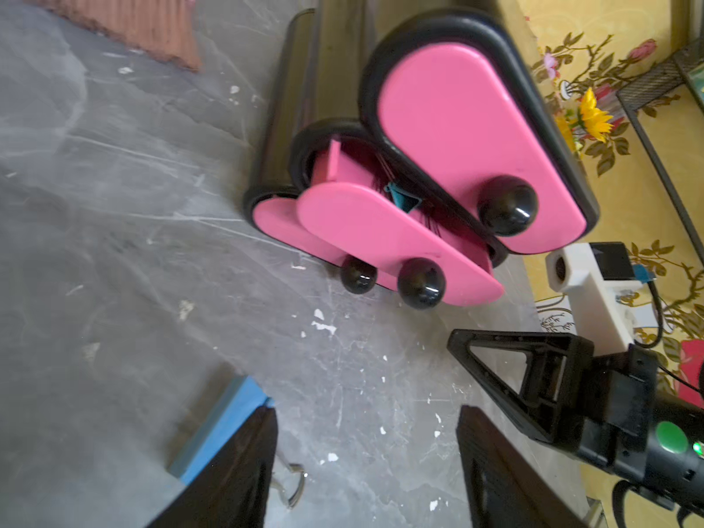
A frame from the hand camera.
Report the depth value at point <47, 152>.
Point <47, 152> is at a depth of 6.1 inches.
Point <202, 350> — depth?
Point <202, 350> is at a depth of 7.0 inches.
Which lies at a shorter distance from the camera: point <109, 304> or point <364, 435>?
Of point <109, 304> and point <364, 435>, nearest the camera position is point <109, 304>.
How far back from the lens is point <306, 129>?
Point <306, 129> sits 6.0 inches from the camera.
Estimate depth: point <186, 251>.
From where the picture was taken, point <186, 251> is about 7.3 inches away.
